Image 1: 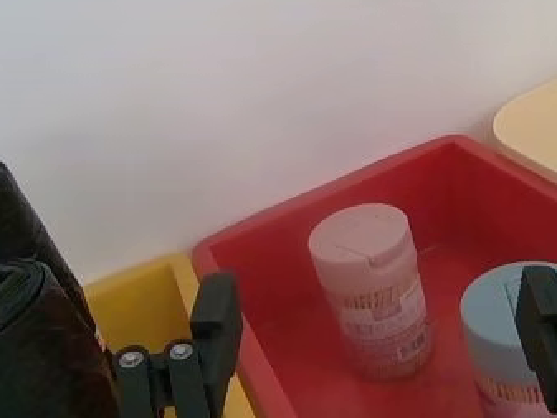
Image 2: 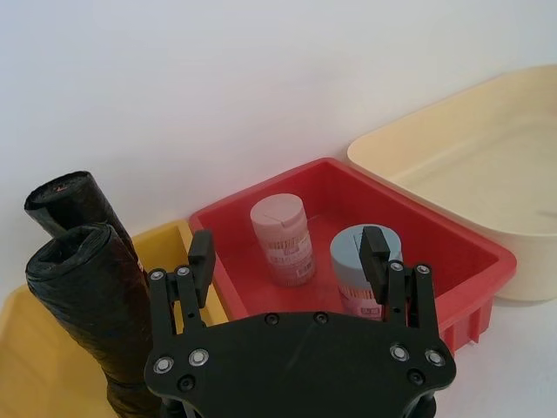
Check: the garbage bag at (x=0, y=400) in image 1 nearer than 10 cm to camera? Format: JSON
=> {"answer": false}
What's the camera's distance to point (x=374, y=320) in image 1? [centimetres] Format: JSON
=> {"answer_cm": 29.7}
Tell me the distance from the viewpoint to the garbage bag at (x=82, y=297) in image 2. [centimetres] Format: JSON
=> {"answer_cm": 16.8}
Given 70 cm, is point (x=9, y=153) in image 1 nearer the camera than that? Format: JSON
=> {"answer": true}
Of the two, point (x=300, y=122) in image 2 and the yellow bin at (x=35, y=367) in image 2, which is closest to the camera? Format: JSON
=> {"answer": "yellow bin at (x=35, y=367) in image 2"}
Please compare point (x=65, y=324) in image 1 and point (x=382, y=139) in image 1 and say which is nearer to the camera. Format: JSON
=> {"answer": "point (x=65, y=324) in image 1"}
